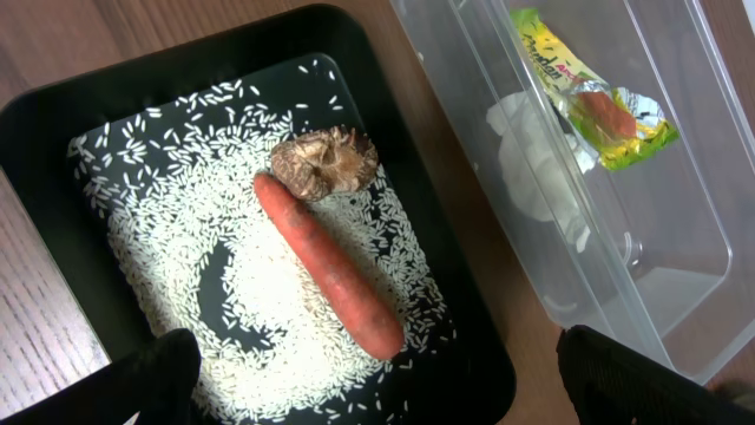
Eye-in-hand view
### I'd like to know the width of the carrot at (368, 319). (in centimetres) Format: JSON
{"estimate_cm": 2.4}

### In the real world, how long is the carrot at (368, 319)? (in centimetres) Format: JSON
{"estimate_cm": 13.4}

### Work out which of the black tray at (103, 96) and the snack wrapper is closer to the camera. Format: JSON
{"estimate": "black tray"}

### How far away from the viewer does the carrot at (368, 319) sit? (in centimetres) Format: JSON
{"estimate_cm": 22.3}

